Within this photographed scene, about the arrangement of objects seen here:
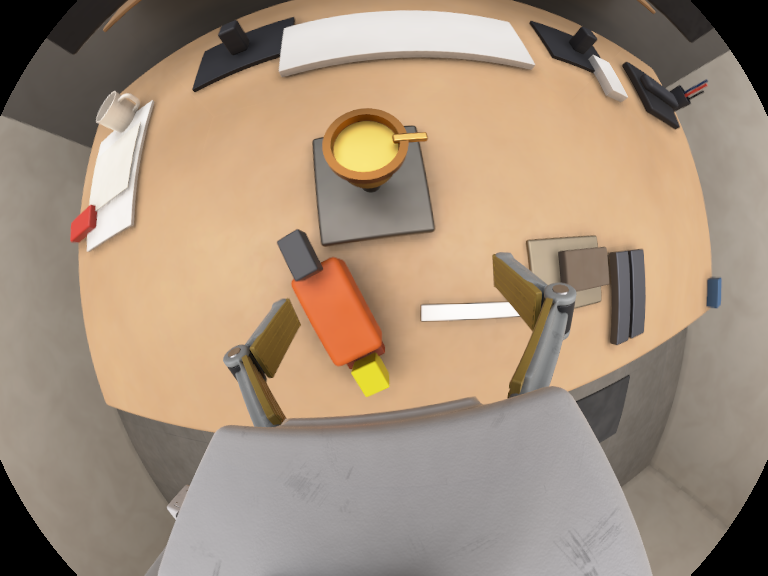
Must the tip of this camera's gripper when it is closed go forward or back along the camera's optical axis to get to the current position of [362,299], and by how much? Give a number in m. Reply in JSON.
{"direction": "forward", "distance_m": 0.113}

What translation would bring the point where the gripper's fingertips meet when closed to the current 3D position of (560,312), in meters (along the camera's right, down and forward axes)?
(0.077, 0.009, -0.075)

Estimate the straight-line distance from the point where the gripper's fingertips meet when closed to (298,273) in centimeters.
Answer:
10.4

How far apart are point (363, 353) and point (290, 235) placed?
5.57 inches

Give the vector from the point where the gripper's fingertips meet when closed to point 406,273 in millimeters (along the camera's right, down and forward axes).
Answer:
(23, -20, 138)

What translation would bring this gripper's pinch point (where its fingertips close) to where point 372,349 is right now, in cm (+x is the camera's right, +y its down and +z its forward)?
(-1.7, 6.3, 9.0)

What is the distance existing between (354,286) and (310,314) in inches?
2.23

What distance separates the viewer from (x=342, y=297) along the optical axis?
10.11 inches

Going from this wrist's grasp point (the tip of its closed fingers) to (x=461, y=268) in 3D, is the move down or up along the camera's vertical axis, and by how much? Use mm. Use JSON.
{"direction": "up", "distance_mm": 27}

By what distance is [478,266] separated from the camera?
0.310 meters

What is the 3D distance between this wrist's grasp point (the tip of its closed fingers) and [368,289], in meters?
0.141

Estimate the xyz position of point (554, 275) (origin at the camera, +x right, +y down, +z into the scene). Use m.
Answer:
(0.242, -0.018, 0.304)

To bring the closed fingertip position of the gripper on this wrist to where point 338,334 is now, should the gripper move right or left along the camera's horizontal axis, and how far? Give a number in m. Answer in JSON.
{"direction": "left", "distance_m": 0.052}

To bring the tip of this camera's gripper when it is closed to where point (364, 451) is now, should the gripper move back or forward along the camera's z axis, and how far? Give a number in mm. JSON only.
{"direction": "back", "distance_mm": 129}

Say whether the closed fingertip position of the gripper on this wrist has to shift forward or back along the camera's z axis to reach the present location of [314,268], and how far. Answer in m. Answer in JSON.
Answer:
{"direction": "forward", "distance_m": 0.057}

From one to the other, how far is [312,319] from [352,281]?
0.061 m

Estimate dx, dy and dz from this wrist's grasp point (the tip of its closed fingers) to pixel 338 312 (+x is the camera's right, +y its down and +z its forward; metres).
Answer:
(-0.051, 0.023, 0.085)

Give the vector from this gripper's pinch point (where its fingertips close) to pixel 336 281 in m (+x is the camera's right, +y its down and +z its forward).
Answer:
(-0.053, -0.009, 0.083)

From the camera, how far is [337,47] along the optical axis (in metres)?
0.267

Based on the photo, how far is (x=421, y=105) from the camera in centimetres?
29.5
